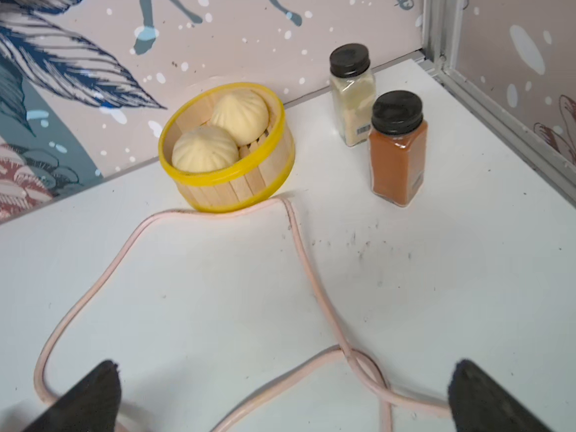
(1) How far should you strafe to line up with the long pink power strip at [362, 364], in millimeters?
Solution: The left-right offset of the long pink power strip at [362, 364] with respect to the end effector is 63mm to the right.
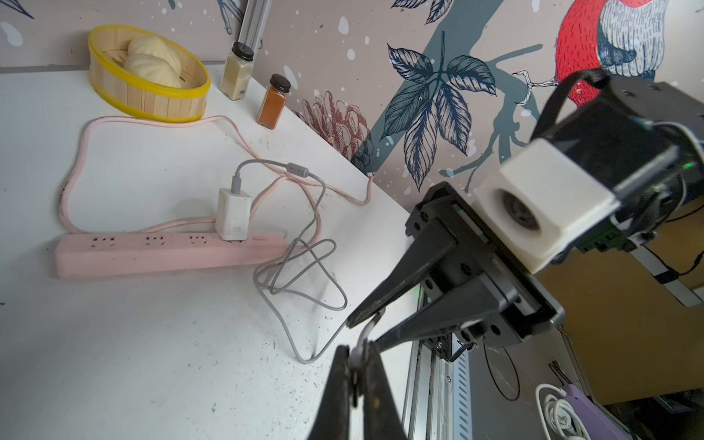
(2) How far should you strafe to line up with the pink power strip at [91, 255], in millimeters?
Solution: The left-right offset of the pink power strip at [91, 255] with respect to the end effector is 248mm to the left.
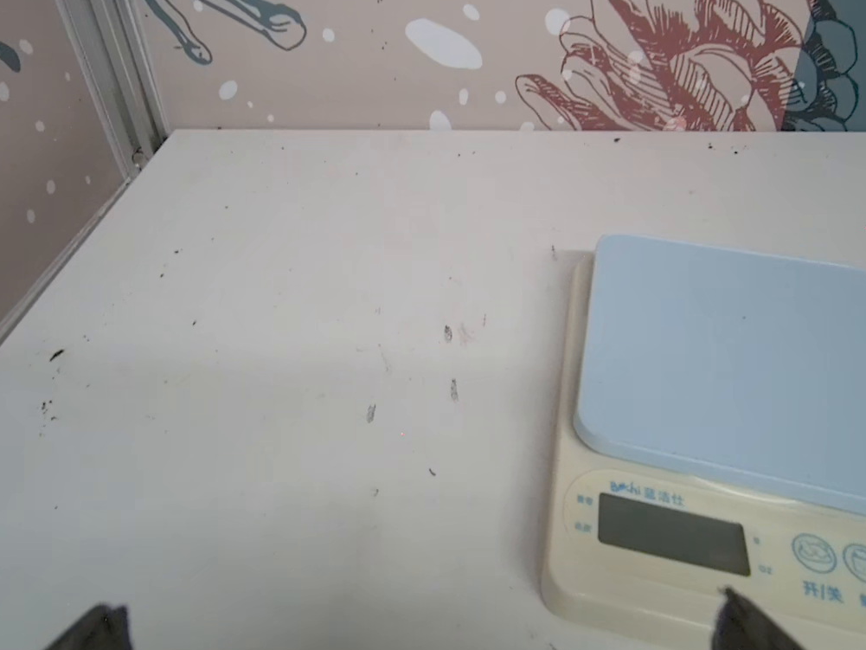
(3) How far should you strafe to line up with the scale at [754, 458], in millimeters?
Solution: The left-right offset of the scale at [754, 458] with respect to the end effector is 125mm to the right.
